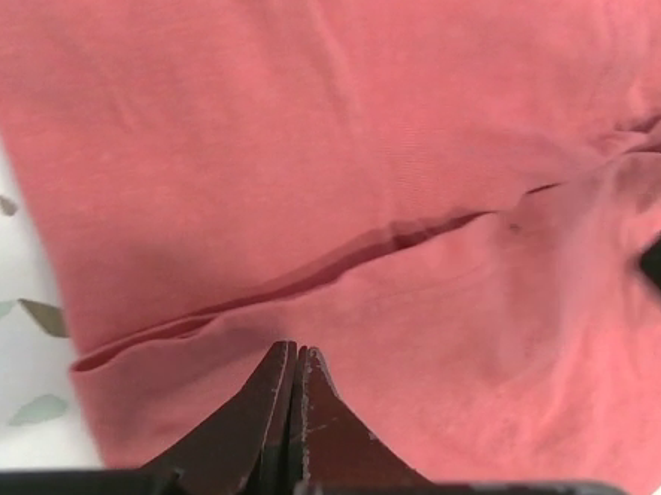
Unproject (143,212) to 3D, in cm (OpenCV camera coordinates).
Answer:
(-4.7, -0.9, 14.6)

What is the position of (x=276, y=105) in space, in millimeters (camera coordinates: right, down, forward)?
(-15, -38, 158)

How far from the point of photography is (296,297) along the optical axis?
0.567 ft

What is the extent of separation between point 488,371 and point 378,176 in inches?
3.88

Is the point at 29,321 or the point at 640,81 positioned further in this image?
the point at 640,81

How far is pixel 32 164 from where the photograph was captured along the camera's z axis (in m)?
0.133

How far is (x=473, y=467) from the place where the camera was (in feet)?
0.792

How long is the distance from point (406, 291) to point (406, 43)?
0.256 ft

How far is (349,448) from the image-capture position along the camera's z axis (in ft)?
0.266

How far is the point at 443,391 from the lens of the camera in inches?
8.65

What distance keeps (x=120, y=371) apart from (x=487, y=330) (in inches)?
5.34

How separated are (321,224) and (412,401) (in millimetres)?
80

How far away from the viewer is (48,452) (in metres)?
0.153

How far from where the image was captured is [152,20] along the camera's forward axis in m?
0.136

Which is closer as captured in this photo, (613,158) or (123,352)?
(123,352)

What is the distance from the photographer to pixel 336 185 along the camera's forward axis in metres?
0.175

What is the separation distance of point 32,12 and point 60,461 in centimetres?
11.3

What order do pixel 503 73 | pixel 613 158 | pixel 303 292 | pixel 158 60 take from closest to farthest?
pixel 158 60 < pixel 303 292 < pixel 503 73 < pixel 613 158

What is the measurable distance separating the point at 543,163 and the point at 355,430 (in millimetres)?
159

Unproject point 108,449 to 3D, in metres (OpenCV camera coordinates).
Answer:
(-0.060, 0.055, 0.155)

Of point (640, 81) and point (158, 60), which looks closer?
point (158, 60)

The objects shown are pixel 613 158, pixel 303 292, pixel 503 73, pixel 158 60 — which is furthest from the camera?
pixel 613 158

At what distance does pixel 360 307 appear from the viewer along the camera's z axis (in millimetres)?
186
